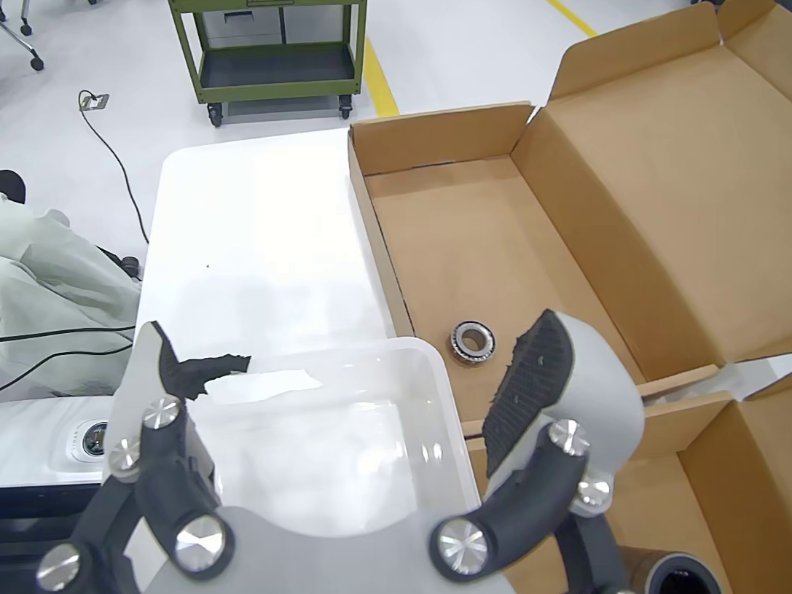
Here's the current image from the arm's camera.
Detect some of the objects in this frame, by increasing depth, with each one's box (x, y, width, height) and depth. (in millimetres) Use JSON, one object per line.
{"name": "white plastic bin", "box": [189, 337, 290, 199], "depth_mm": 274}
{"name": "metal bearing", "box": [450, 321, 45, 43], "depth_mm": 300}

